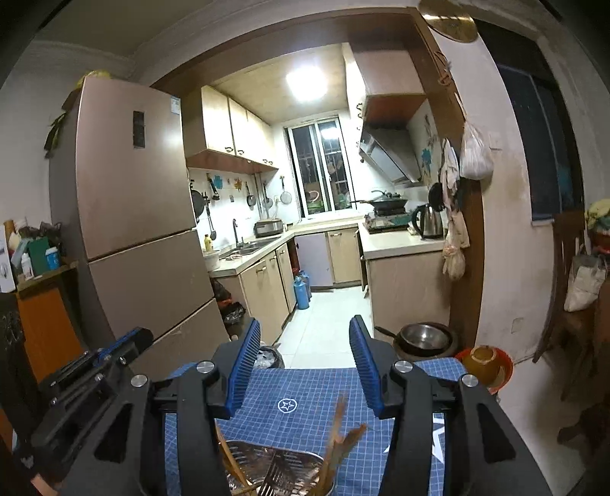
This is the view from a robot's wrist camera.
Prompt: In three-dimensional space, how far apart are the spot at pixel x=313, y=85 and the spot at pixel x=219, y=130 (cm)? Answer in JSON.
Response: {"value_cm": 112.0}

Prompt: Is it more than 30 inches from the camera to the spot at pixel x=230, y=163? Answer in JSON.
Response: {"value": true}

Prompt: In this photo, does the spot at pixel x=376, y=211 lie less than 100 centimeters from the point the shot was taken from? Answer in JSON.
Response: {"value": false}

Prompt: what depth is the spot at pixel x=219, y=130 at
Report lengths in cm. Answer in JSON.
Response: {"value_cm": 162.8}

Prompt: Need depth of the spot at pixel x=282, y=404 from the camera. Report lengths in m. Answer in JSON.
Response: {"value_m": 0.431}

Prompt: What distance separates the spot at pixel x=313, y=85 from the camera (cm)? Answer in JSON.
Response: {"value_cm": 192.4}

